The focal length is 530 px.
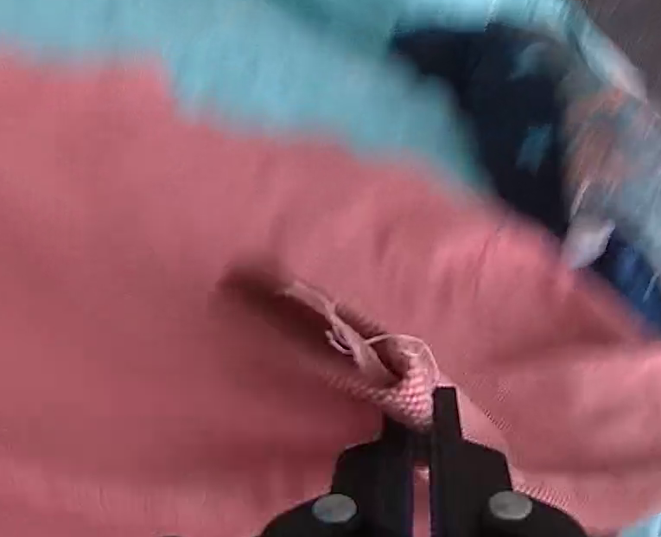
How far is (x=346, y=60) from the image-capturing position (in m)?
0.370

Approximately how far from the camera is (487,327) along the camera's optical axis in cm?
25.9

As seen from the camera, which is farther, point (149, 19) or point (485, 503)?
point (149, 19)

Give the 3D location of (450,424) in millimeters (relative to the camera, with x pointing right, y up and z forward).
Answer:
(24, -32, 103)

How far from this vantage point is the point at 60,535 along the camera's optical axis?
12.4 cm

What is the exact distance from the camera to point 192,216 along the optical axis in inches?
8.46

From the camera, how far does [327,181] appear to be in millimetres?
261

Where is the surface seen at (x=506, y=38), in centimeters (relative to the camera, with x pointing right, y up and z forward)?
(13.2, 18.2, 37.4)

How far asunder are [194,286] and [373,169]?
0.122m

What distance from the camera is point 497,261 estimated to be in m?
0.281

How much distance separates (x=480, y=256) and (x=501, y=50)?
19.2 cm

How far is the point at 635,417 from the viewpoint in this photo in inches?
9.42

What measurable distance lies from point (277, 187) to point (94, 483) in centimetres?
15.5

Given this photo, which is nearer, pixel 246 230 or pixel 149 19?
pixel 246 230

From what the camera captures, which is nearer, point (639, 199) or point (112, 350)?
point (112, 350)

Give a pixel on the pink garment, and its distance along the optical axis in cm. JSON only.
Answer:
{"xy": [54, 330], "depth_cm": 15.9}

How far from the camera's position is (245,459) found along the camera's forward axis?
0.164 metres

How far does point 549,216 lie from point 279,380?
20.3cm
